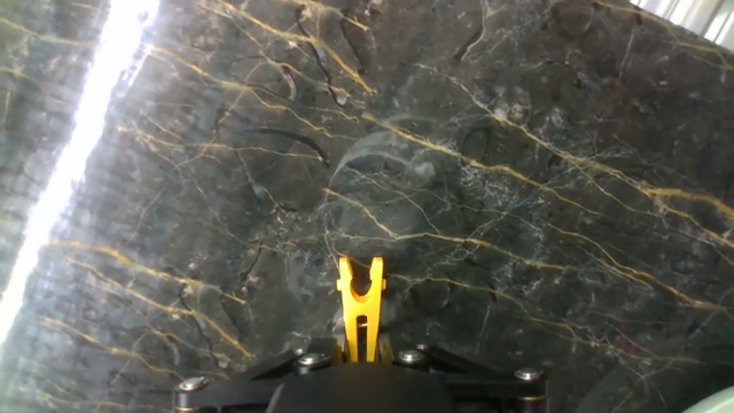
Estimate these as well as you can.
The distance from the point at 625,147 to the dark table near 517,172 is 5.2cm.
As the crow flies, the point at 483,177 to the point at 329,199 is 7.5cm.
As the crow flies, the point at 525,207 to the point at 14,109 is 25.2cm.
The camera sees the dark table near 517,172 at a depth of 25.0cm.
